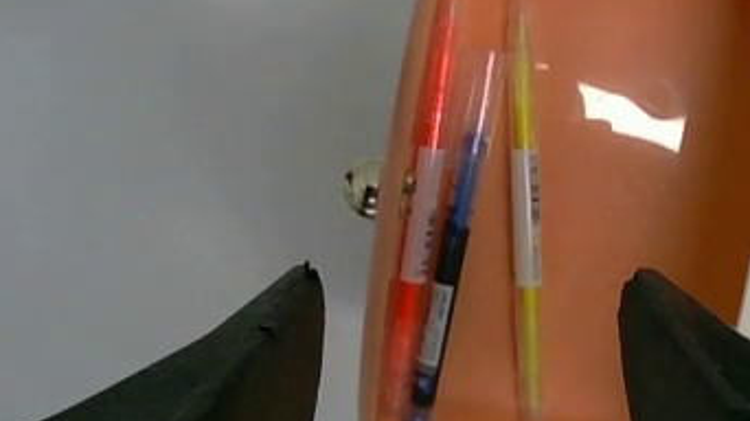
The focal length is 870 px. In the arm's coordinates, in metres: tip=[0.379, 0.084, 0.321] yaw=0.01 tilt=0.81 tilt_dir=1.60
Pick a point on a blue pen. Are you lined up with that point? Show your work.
Blue pen: pixel (487, 62)
Where the gripper would land, going straight down: (482, 200)
Gap right in the image ≈ 0.002 m
Gap up in the image ≈ 0.048 m
Image right, in the arm's axes = (cos(yaw), sin(yaw)) = (cos(0.01), sin(0.01)) = (1.000, 0.010)
Image up, in the arm's axes = (-sin(yaw), cos(yaw)) = (-0.010, 1.000)
Move = gap right × image right + gap up × image up = 0.002 × (1.000, 0.010) + 0.048 × (-0.010, 1.000) = (0.002, 0.048) m
Target = tip + move = (0.379, 0.084) + (0.002, 0.048) = (0.381, 0.132) m
Length of the move = √(0.002² + 0.048²) = 0.048 m
Lined up (within 0.02 m)? 0.048 ≥ 0.02, so no
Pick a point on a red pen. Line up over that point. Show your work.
Red pen: pixel (419, 231)
Where the gripper would land, going straight down: (482, 200)
Gap right in the image ≈ -0.022 m
Gap up in the image ≈ -0.011 m
Image right, in the arm's axes = (cos(yaw), sin(yaw)) = (cos(0.01), sin(0.01)) = (1.000, 0.010)
Image up, in the arm's axes = (-sin(yaw), cos(yaw)) = (-0.010, 1.000)
Move = gap right × image right + gap up × image up = -0.022 × (1.000, 0.010) + (-0.011) × (-0.010, 1.000) = (-0.022, -0.011) m
Target = tip + move = (0.379, 0.084) + (-0.022, -0.011) = (0.357, 0.073) m
Length of the move = √((-0.022)² + (-0.011)²) = 0.025 m
Already lined up (within 0.02 m)? 0.025 ≥ 0.02, so no
